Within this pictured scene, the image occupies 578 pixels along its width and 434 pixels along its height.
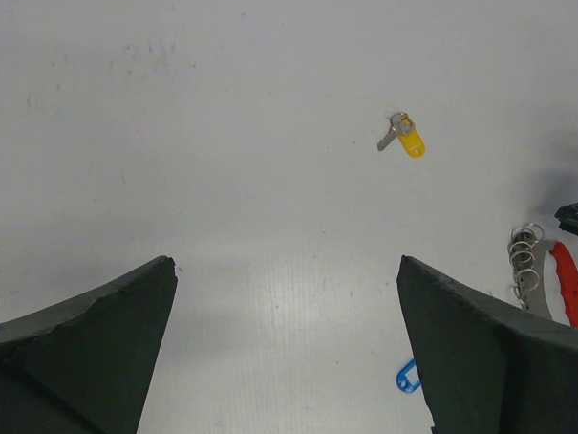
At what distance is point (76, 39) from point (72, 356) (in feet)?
1.105

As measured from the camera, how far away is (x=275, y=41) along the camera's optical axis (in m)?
0.378

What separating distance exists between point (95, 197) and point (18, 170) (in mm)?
60

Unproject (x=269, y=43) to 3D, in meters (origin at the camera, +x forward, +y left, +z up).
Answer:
(0.376, 0.019, 0.175)

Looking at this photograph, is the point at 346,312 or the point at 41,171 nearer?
the point at 41,171

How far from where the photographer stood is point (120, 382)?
0.101 m

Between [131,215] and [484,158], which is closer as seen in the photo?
[131,215]

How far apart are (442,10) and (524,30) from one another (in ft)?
0.409

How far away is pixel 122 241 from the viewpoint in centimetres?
30.5

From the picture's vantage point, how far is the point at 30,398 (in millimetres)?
66

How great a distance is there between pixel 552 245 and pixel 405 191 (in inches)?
7.88

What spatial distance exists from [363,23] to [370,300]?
299mm

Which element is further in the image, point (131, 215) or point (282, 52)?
point (282, 52)

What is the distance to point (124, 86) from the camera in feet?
1.074

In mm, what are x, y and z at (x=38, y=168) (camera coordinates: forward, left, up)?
(297, 201, 39)

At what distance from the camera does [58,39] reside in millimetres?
319

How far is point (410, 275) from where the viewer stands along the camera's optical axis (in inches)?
5.27

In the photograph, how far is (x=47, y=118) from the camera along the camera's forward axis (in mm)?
305

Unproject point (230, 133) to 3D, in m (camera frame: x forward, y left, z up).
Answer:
(0.347, 0.054, 0.077)

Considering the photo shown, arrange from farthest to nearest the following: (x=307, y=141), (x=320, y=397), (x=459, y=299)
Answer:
(x=307, y=141) > (x=320, y=397) > (x=459, y=299)

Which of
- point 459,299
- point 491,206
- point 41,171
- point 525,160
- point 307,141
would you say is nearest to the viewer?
point 459,299

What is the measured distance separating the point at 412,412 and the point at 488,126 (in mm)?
325

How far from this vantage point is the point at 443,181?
1.331 ft
